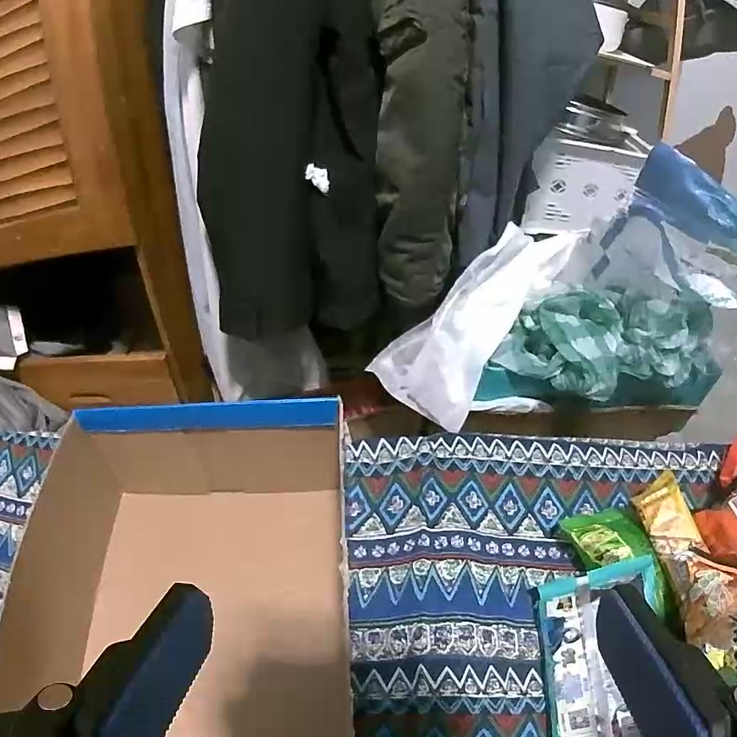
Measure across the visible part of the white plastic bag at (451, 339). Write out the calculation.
Physical size ≈ 24.7 cm
Endpoints: (409, 405), (522, 231)
Size in pixels = √((522 - 409)² + (405 - 231)²) = 207 px
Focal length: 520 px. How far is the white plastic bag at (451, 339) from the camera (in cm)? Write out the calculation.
Depth = focal length · physical size / size in pixels = 520 · 24.7 / 207 = 62.0 cm
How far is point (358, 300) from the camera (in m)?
0.623
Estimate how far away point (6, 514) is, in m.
0.415
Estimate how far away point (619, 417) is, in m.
0.627
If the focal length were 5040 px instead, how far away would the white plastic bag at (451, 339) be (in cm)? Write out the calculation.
Depth = focal length · physical size / size in pixels = 5040 · 24.7 / 207 = 601.4 cm
